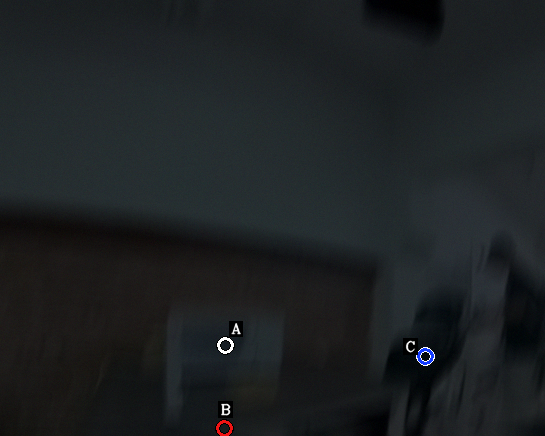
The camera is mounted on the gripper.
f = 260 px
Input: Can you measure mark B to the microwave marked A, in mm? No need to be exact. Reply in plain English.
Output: Approximately 513 mm.
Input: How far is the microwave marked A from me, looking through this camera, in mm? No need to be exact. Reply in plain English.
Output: I'd estimate 1015 mm.
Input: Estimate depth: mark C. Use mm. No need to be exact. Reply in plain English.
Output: 962 mm.
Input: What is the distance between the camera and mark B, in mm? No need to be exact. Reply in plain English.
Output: Around 508 mm.
